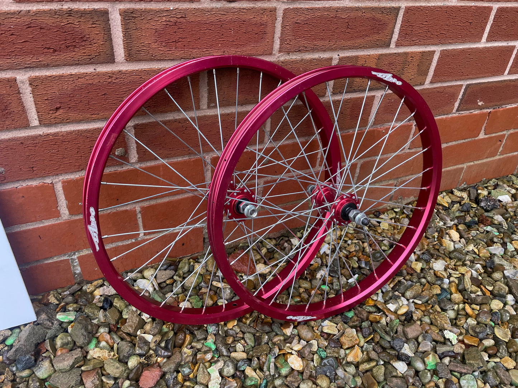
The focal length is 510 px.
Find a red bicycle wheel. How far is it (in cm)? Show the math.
Location: (170, 185)
Endpoints: (141, 310), (199, 59)
Span in the image = √((199 − 141)² + (310 − 59)²) = 258 px
True span ≈ 39.9 cm
Distance = focal length × true span ÷ span in the image = 510 × 39.9 ÷ 258 = 78.9 cm
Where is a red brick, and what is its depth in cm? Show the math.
Location: (196, 32)
Endpoints: (124, 34), (274, 29)
Span in the image = √((274 − 124)² + (34 − 29)²) = 150 px
True span ≈ 21.0 cm
Distance = focal length × true span ÷ span in the image = 510 × 21.0 ÷ 150 = 71.4 cm
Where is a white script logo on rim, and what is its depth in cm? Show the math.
Location: (94, 228)
Endpoints: (90, 207), (96, 250)
Span in the image = √((96 − 90)² + (250 − 207)²) = 43 px
True span ≈ 5.8 cm
Distance = focal length × true span ÷ span in the image = 510 × 5.8 ÷ 43 = 68.8 cm
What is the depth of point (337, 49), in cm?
81.0
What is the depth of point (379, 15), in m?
0.811
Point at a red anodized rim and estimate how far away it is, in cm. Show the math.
Location: (99, 169)
Endpoints: (141, 310), (174, 66)
Span in the image = √((174 − 141)² + (310 − 66)²) = 246 px
True span ≈ 33.8 cm
Distance = focal length × true span ÷ span in the image = 510 × 33.8 ÷ 246 = 70.1 cm
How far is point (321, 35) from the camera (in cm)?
78.6
